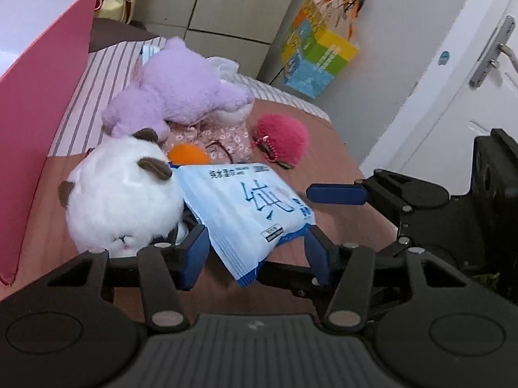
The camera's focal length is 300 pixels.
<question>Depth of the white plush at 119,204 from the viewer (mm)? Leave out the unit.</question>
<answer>141</answer>
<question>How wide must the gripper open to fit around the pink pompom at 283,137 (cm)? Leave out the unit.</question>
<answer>5.9</answer>
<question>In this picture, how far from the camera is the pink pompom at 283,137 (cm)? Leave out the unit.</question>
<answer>30.5</answer>
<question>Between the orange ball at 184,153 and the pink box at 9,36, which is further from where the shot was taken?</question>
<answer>pink box</answer>
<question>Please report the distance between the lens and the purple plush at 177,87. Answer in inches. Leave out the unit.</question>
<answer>9.0</answer>
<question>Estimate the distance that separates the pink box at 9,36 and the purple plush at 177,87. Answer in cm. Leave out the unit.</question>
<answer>25.6</answer>
